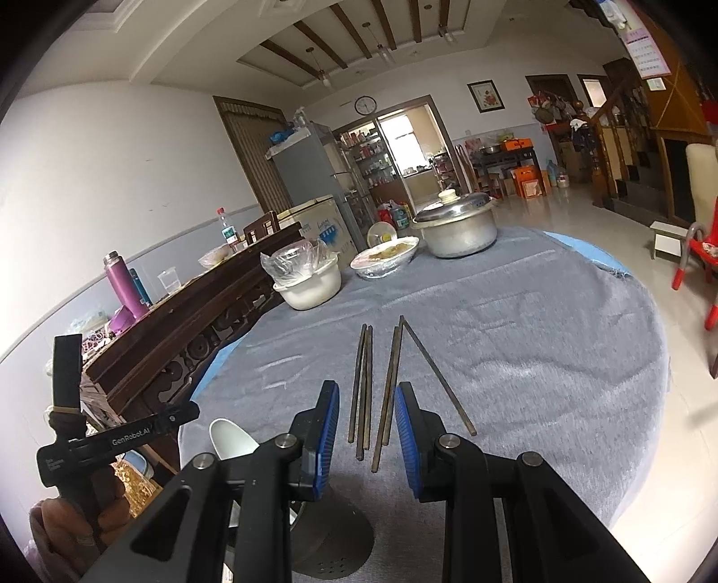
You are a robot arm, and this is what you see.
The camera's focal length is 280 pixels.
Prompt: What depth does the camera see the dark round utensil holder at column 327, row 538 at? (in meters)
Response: 0.122 m

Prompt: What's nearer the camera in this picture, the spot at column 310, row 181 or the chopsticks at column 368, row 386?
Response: the chopsticks at column 368, row 386

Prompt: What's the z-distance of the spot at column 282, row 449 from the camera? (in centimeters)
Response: 7.7 cm

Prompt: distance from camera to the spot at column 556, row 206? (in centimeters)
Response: 251.9 cm

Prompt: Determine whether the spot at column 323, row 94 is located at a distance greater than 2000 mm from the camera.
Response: yes

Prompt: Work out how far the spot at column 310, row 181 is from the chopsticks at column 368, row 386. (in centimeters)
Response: 310.8 cm

